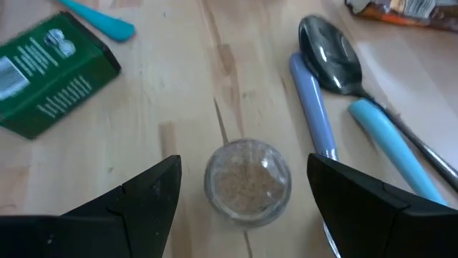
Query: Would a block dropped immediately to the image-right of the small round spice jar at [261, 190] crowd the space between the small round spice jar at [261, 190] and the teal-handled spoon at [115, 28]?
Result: no
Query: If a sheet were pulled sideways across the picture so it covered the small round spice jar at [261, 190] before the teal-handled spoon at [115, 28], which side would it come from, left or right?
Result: right
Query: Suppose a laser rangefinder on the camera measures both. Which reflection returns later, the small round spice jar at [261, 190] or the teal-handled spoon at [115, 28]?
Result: the teal-handled spoon
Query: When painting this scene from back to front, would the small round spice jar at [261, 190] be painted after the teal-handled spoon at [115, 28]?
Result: yes
